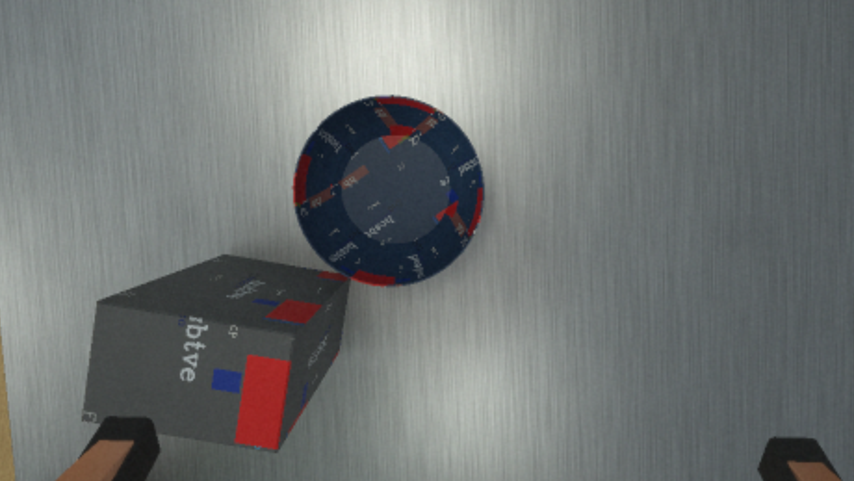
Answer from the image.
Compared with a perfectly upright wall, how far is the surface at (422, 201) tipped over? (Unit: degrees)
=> Around 90 degrees.
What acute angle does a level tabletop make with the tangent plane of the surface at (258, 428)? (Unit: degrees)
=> Around 0 degrees.
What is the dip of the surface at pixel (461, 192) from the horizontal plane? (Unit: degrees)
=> Around 55 degrees.
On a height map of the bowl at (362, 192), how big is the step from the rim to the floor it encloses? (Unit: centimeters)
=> Around 4.5 cm.
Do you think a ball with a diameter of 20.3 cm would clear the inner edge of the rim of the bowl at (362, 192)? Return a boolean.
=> False
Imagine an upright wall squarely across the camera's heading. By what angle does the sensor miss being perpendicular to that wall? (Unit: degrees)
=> Around 7 degrees.
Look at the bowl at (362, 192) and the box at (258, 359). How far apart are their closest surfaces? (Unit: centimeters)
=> Around 0.8 cm.
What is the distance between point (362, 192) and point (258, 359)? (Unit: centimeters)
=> Around 15.9 cm.
